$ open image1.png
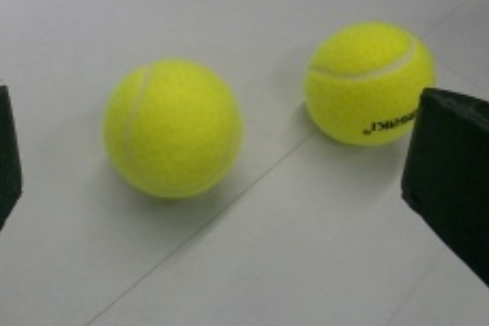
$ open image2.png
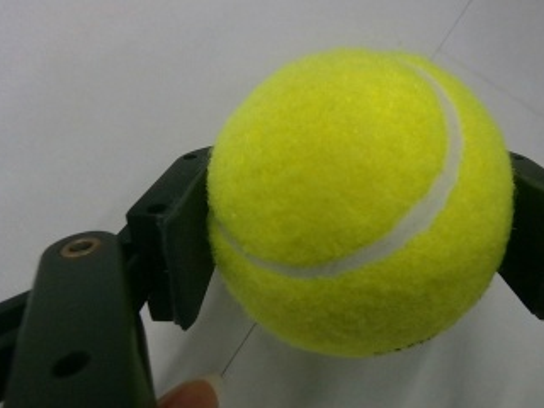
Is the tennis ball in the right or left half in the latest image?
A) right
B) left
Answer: A)
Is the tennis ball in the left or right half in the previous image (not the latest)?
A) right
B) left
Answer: B)
